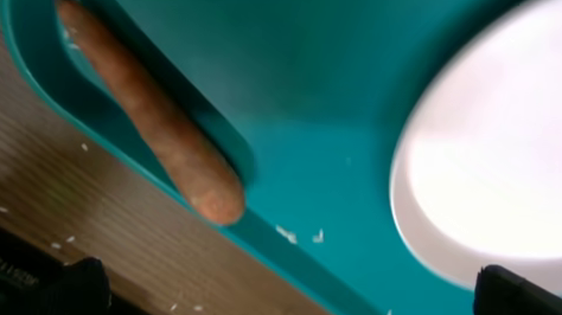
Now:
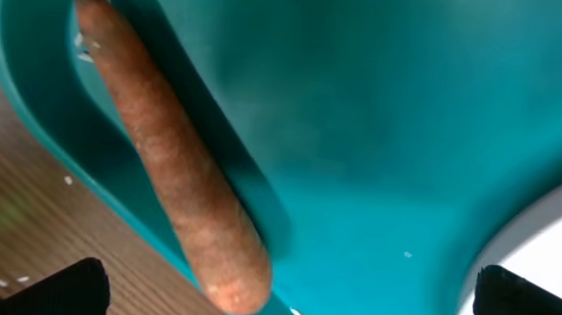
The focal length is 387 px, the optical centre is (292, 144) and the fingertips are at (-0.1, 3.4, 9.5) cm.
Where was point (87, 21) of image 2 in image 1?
[65, 15]
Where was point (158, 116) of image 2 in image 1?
[126, 73]
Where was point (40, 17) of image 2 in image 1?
[37, 20]
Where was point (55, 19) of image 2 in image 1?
[47, 21]
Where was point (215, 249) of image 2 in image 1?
[188, 167]
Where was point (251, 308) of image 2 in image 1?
[230, 215]
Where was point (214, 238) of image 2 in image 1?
[185, 159]
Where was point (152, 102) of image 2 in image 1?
[119, 64]
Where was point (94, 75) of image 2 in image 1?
[81, 58]
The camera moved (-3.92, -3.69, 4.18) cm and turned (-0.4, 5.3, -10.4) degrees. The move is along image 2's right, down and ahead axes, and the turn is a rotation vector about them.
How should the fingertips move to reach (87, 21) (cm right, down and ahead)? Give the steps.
Same point in image 1: (65, 15)
Lens distortion: small
Without the rotation = (65, 15) rotated by (0.4, -5.3, 10.4) degrees = (43, -40)
Parallax in y = -40 - 21 = -61 px
Pixels from centre = -40 - 144 = -184 px
Depth = (focal length × move down - pixels from centre × move ahead) / parallax = (387 × (-3.69) - (-184) × 4.18) / (-61) = (-1428.03 - (-769.12)) / (-61) = -658.91 / (-61) = 10.8 cm
Right of the camera = (x - centre x) × depth / focal length = (87 - 292) × 10.8 / 387 = -5.7 cm
Down from the camera = (y - centre y) × depth / focal length = (21 - 144) × 10.8 / 387 = -3.4 cm
Offset = (right, down, depth) - fingertips = (-5.7, -3.4, 10.8) - (-0.1, 3.4, 9.5) = (-5.6, -6.8, 1.3) cm
Between the fingers? no
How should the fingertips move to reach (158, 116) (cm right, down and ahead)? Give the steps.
Same point in image 1: (126, 73)
Lens distortion: small
Without the rotation = (126, 73) rotated by (0.4, -5.3, 10.4) degrees = (98, 34)
Parallax in y = 34 - 116 = -82 px
Pixels from centre = 34 - 144 = -110 px
Depth = (focal length × move down - pixels from centre × move ahead) / parallax = (387 × (-3.69) - (-110) × 4.18) / (-82) = (-1428.03 - (-459.8)) / (-82) = -968.23 / (-82) = 11.8 cm
Right of the camera = (x - centre x) × depth / focal length = (158 - 292) × 11.8 / 387 = -4.1 cm
Down from the camera = (y - centre y) × depth / focal length = (116 - 144) × 11.8 / 387 = -0.9 cm
Offset = (right, down, depth) - fingertips = (-4.1, -0.9, 11.8) - (-0.1, 3.4, 9.5) = (-4.0, -4.3, 2.3) cm
Between the fingers? no
